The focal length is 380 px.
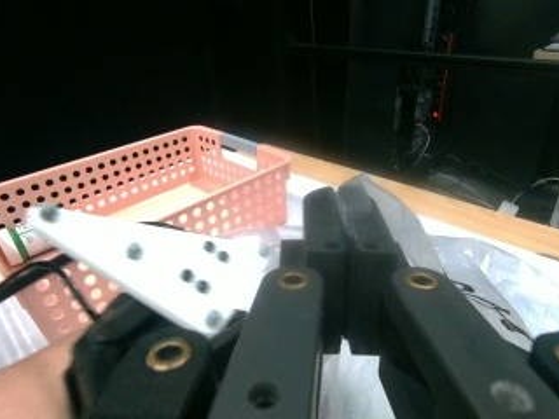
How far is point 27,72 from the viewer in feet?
3.301

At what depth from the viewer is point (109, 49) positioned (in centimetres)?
113.4

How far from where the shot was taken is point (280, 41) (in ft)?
4.715

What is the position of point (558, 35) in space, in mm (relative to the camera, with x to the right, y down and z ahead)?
(879, -549, 1131)

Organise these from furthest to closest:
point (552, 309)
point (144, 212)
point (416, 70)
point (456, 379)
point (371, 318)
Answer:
point (416, 70) → point (144, 212) → point (552, 309) → point (371, 318) → point (456, 379)

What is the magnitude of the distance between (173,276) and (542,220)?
179.9 centimetres

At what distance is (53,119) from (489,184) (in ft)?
5.969

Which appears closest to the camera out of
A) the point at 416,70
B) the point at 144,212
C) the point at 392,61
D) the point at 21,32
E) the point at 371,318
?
the point at 371,318

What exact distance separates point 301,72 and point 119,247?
4.797 ft

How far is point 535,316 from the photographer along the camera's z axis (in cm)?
28.3

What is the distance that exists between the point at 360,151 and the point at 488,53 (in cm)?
85.2

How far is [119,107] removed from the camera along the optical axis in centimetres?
120.3

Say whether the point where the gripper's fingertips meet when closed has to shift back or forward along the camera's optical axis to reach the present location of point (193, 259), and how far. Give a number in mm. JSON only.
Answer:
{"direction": "forward", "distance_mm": 48}

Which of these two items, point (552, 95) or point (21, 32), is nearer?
point (21, 32)

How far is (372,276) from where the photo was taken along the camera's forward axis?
0.078 metres

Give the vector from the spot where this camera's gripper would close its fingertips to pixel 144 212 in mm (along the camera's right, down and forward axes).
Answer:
(-195, -3, 404)

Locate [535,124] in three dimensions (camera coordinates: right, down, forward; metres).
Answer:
(1.081, -0.358, 1.524)

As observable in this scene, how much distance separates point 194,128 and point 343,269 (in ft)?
1.654

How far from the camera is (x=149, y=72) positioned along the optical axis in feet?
4.091

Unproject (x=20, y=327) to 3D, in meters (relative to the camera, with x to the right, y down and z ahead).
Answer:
(-0.230, 0.105, 0.352)

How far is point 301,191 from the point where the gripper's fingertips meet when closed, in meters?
0.428

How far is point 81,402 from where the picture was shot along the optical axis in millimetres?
150

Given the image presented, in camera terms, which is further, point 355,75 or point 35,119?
point 355,75

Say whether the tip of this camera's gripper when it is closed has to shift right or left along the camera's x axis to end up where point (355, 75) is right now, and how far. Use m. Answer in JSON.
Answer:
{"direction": "right", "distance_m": 0.275}

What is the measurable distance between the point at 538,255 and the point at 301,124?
4.250ft

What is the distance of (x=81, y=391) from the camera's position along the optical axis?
5.91 inches

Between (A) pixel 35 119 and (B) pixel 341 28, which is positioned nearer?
(A) pixel 35 119
